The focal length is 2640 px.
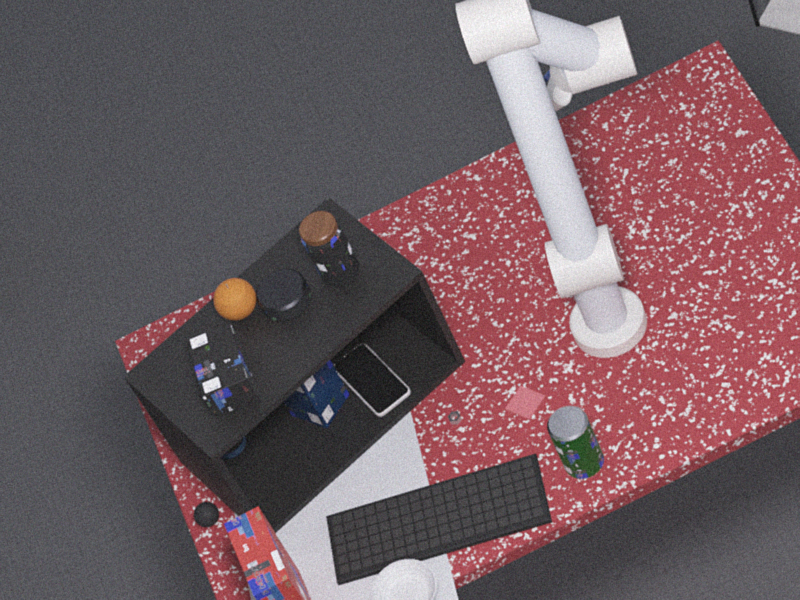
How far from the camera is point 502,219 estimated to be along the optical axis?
14.960 ft

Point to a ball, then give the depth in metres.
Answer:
[206,514], 4.330 metres

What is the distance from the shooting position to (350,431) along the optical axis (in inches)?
172.20

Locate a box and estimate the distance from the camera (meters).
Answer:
(265, 559), 4.042 meters

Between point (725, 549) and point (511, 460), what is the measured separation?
2.982 ft

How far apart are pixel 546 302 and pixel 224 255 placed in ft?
4.988

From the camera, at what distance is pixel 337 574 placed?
13.834 ft

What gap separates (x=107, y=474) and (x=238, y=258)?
58.0cm

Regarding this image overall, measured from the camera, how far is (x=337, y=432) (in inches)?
172.46

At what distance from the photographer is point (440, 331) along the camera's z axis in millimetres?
4335

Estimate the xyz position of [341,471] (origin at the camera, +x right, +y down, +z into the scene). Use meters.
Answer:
(-0.096, 0.282, 4.342)

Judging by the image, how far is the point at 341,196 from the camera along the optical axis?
19.058ft

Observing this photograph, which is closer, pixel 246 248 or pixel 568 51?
pixel 568 51

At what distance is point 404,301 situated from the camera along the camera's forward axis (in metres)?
4.387

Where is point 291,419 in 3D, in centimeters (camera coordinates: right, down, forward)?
(-18.2, 20.0, 442.4)

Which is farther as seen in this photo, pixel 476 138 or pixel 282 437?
pixel 476 138

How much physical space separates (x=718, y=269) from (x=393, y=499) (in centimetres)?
66.1

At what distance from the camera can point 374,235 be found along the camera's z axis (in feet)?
14.024

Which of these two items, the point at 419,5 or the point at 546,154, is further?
the point at 419,5
